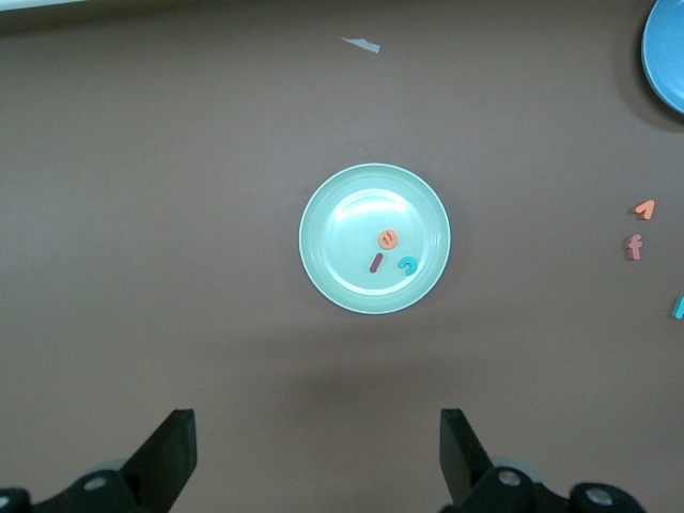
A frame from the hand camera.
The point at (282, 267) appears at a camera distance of 23 in.
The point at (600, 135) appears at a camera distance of 22 in.
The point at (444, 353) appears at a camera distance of 23 in.
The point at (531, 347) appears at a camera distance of 22 in.
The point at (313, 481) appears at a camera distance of 23 in.
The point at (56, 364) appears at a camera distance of 23 in.
